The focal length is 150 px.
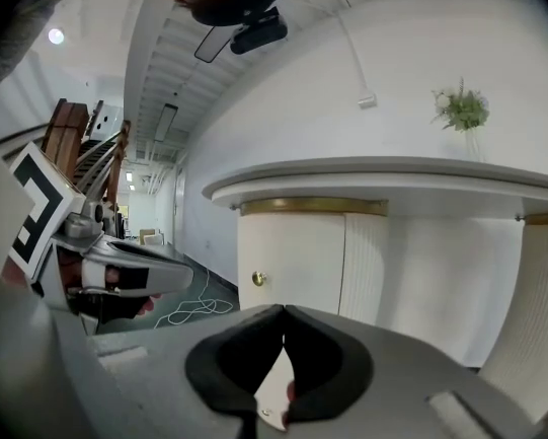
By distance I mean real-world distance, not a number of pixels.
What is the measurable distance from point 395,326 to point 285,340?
73.2 centimetres

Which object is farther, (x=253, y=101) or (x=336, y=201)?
(x=253, y=101)

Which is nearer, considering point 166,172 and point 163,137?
point 163,137

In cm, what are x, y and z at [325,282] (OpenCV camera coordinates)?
(8.3, 10.2, 22.7)

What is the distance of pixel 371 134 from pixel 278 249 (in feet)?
2.42

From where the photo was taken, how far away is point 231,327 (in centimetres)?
7.0

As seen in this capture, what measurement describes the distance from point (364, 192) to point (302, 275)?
15.7 cm

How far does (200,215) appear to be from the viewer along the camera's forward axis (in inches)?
80.07

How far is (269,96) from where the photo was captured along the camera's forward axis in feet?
3.72

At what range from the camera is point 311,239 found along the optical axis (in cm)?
23.6

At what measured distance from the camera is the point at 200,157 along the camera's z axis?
2.22 m

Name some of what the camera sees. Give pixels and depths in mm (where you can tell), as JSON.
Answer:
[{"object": "flower vase", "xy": [461, 105]}, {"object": "knob", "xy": [258, 279], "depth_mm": 253}]

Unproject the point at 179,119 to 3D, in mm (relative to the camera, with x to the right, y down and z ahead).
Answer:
(-1807, -1922, 2440)

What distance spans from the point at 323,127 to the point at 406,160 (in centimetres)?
83.0

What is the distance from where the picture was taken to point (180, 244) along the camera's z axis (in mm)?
2875

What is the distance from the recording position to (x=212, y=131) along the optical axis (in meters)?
1.96

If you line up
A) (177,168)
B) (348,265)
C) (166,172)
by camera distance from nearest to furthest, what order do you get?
(348,265) → (177,168) → (166,172)

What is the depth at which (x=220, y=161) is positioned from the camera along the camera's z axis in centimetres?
165.9
